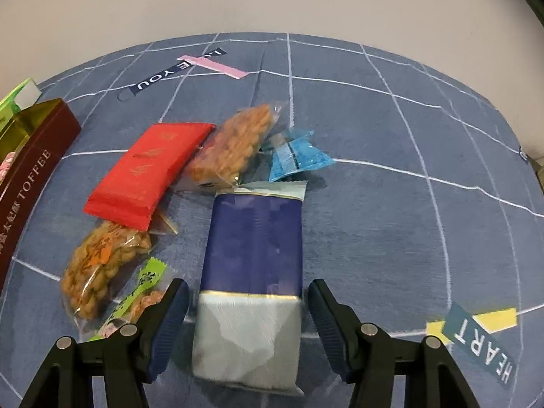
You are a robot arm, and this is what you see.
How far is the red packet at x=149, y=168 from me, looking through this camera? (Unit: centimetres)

Around 14.7cm.

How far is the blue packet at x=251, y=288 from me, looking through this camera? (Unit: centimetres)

Around 11.6cm.

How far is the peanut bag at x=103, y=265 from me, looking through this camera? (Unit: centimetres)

Around 11.9cm.

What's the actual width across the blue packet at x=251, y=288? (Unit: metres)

Around 0.053m.

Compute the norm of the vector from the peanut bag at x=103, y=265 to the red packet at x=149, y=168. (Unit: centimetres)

Around 7.0cm.

